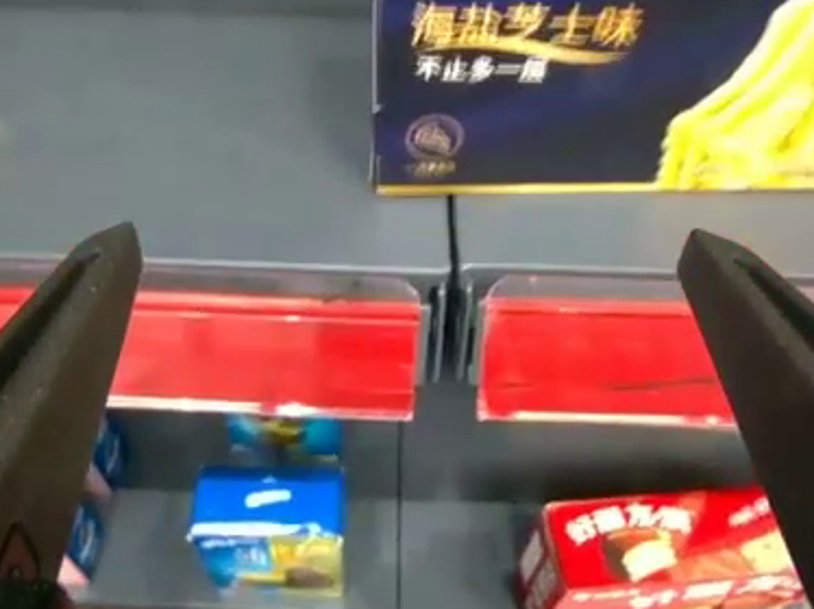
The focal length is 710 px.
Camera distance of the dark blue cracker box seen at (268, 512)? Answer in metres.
0.441 metres, roughly.

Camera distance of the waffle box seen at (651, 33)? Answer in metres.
0.187 metres, roughly.

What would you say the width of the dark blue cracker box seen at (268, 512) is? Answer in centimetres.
About 9.4 centimetres.

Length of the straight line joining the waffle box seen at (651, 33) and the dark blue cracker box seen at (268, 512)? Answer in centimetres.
35.8 centimetres or so.

